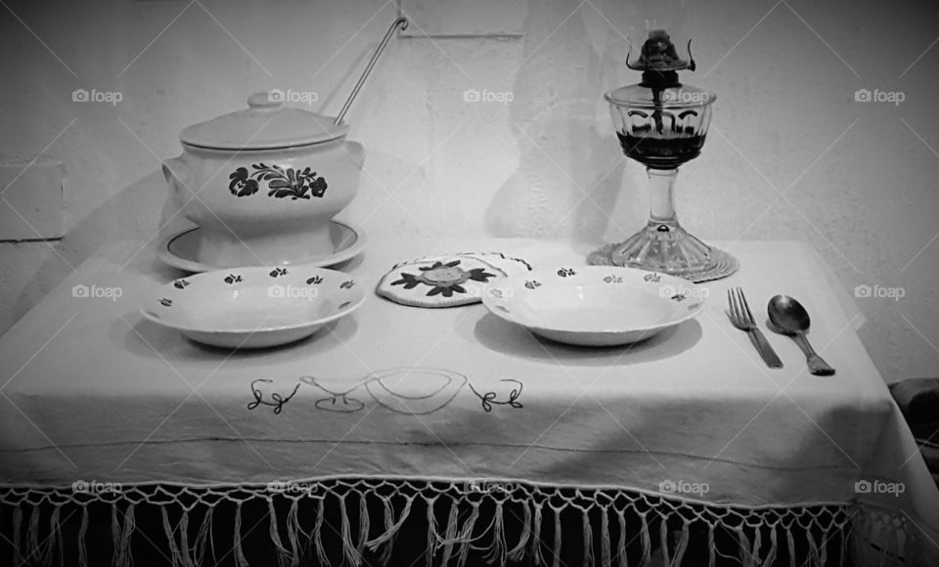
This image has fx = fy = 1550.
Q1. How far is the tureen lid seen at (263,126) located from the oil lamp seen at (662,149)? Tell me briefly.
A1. About 0.45 meters apart.

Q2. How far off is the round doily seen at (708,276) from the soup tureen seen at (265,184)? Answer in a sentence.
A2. I get 0.50 meters.

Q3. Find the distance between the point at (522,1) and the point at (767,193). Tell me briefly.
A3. Roughly 0.39 meters in a straight line.

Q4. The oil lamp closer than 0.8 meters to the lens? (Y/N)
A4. N

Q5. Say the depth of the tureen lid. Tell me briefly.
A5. Looks like 1.72 meters.

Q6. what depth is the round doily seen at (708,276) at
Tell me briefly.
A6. About 1.73 meters.

